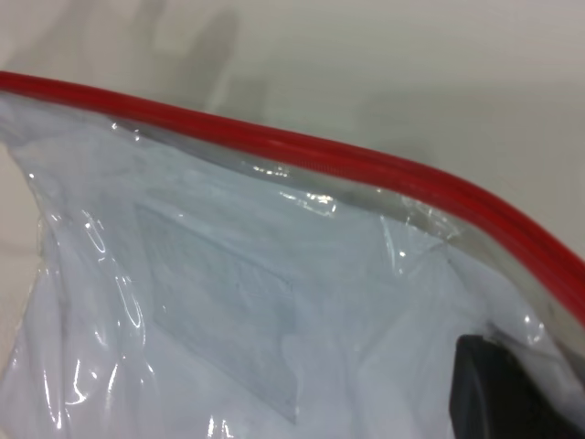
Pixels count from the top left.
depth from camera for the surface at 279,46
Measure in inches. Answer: 11.2 in.
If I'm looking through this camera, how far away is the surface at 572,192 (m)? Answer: 0.200 m.
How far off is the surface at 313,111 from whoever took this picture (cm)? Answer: 26.4 cm.
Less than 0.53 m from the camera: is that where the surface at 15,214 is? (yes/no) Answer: Yes.
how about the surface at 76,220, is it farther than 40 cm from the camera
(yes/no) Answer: No.
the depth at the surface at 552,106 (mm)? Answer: 211 mm.
